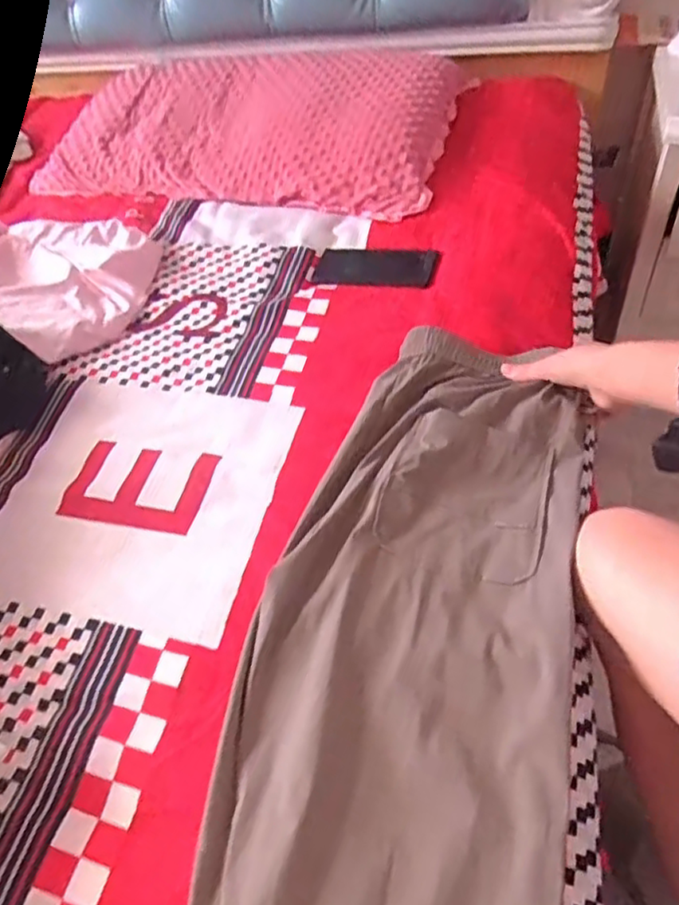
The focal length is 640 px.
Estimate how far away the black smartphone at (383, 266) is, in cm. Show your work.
Opposite edges: (315, 266), (437, 270)
True size across the view: about 16.8 cm
Apparent size = sqrt((437 - 315)^2 + (270 - 266)^2) = 122 px
Distance = focal length * true size / apparent size = 640 * 16.8 / 122 = 88.1 cm
